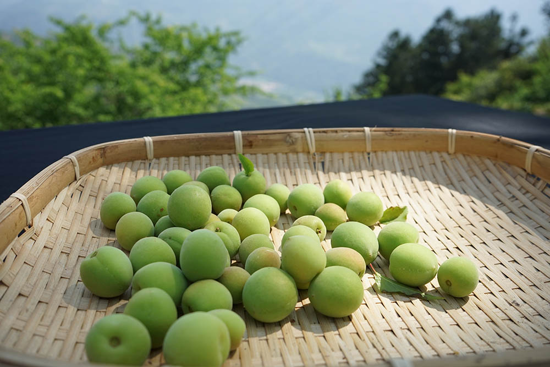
Q1. between the green leaf on fruit near [399, 288] and the green plum near [153, 312] which is further from camera
A1. the green leaf on fruit

Q2. I'd like to know which is nearer the camera: the surface at [150, 244] or the surface at [404, 135].
A2. the surface at [150, 244]

Q3. Which one's nearer, the surface at [526, 184] or the surface at [498, 286]?
A3. the surface at [498, 286]

Q4. Estimate the camera's range to the small green fruit near [161, 280].
A4. 17.2 inches

